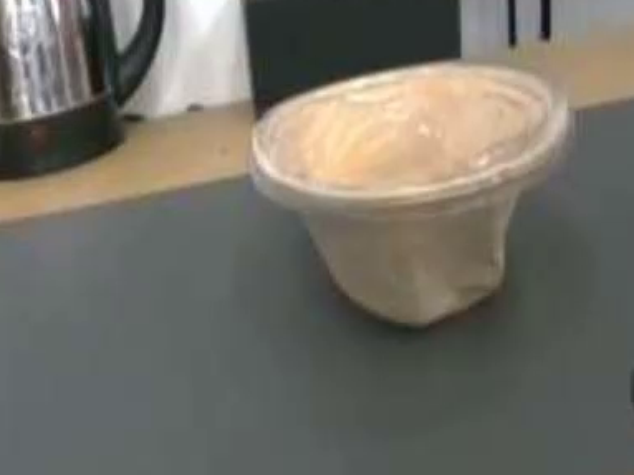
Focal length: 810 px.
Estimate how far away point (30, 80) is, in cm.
73.8
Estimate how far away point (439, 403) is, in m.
0.33
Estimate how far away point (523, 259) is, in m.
0.43
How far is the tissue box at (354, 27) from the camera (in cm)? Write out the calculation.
Actual span ≈ 20.2 cm
Edges: (246, 47), (458, 9)
Span in pixels = √((458 - 246)² + (47 - 9)²) = 215 px
Depth = focal length × actual span / span in pixels = 810 × 20.2 / 215 = 76.1 cm
